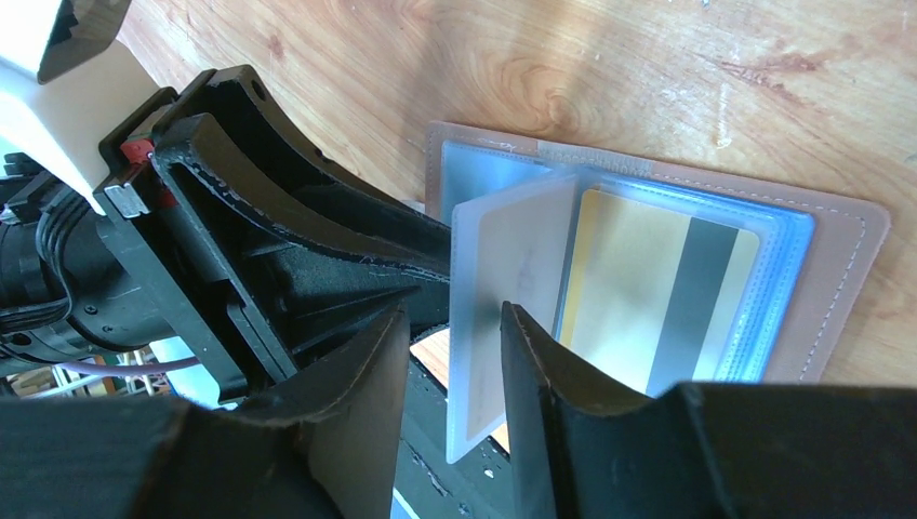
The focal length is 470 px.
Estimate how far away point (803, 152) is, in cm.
12.1
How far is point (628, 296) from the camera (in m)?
0.157
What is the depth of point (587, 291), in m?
0.169
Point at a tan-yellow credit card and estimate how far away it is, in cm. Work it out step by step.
Pixel: (660, 265)
Opposite edges: (569, 276), (732, 322)
Span in the image = sqrt((732 - 569)^2 + (322 - 276)^2) = 169 px
Real span: about 5.5 cm
Distance = focal length * real span / span in the image = 470 * 5.5 / 169 = 15.3 cm
